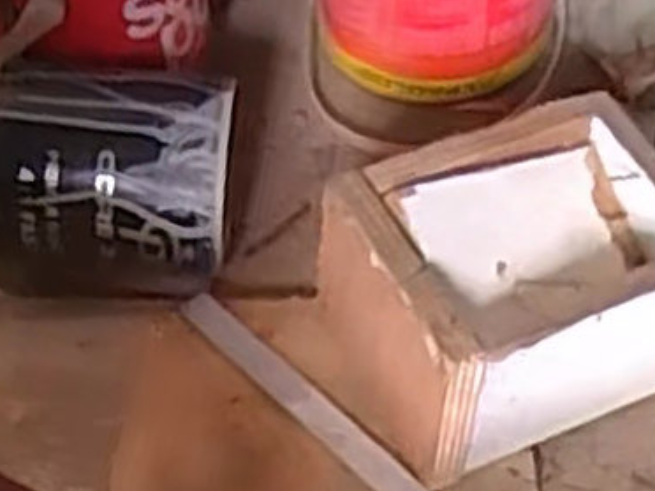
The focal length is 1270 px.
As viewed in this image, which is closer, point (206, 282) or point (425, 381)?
point (425, 381)

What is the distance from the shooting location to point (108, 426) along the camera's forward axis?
0.64 m

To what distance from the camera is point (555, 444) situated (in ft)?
2.11

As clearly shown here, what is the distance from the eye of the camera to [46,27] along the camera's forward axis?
26.51 inches

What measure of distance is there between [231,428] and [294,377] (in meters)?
0.04

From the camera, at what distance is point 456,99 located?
2.607ft

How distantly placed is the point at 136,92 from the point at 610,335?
10.51 inches

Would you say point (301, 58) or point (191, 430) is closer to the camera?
point (191, 430)

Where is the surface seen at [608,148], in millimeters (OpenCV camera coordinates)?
(139, -47, 638)

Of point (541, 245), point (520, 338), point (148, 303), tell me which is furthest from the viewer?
point (148, 303)

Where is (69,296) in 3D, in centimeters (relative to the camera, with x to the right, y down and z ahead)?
(-14.2, 2.8, 69.4)

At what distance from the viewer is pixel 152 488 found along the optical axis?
0.62 metres

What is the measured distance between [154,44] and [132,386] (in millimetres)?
199

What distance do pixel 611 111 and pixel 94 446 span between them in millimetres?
312

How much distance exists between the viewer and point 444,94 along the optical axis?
30.97 inches

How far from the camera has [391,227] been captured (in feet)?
1.96

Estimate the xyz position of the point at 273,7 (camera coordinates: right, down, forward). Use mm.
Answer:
(-35, -153, 836)

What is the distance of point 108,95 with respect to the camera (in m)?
0.65

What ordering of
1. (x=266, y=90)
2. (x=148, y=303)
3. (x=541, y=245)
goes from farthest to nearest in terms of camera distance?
(x=266, y=90)
(x=148, y=303)
(x=541, y=245)

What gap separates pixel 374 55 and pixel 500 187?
180 mm

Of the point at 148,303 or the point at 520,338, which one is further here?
the point at 148,303

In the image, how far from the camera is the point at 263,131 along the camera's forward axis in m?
0.79

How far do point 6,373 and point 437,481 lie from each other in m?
0.23
